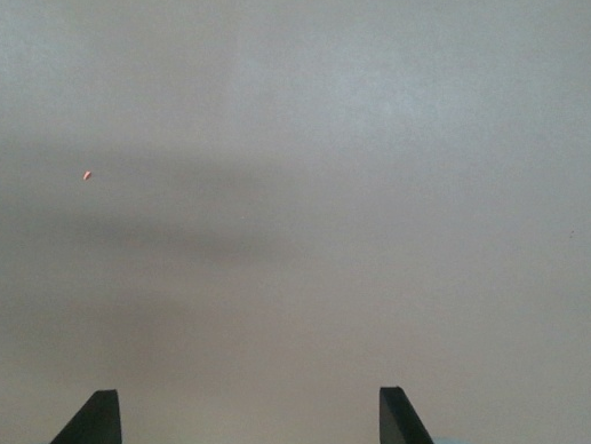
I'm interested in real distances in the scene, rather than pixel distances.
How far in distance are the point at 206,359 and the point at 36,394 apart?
279mm

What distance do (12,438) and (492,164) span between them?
82.7 centimetres

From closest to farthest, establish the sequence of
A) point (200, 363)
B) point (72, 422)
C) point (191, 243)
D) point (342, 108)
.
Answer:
point (72, 422), point (342, 108), point (191, 243), point (200, 363)

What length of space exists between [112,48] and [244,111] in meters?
0.18

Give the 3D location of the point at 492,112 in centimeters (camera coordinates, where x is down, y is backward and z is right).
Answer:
(-13.5, -55.8, 24.3)

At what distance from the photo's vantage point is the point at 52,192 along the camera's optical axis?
0.59 metres

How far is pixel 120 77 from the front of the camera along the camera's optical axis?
556mm

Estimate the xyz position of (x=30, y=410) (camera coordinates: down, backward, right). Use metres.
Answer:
(0.295, -0.664, -0.415)

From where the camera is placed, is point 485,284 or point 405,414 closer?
point 405,414

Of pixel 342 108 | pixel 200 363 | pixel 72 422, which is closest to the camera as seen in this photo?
pixel 72 422

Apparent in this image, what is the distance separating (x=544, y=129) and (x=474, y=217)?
13.5 cm

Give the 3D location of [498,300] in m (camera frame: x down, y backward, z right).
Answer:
(0.108, -0.612, 0.279)

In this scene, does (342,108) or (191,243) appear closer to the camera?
(342,108)

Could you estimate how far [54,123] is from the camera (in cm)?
56.9

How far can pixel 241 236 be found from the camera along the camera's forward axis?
598 mm

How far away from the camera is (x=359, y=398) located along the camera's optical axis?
64.9 centimetres

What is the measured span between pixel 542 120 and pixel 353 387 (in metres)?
0.44

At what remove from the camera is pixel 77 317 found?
62.9cm

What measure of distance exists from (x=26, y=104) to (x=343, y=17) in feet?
1.37

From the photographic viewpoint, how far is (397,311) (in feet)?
2.03

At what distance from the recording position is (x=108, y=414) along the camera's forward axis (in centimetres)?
13.5

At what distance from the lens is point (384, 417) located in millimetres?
140

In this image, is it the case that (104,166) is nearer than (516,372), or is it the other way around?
(104,166)
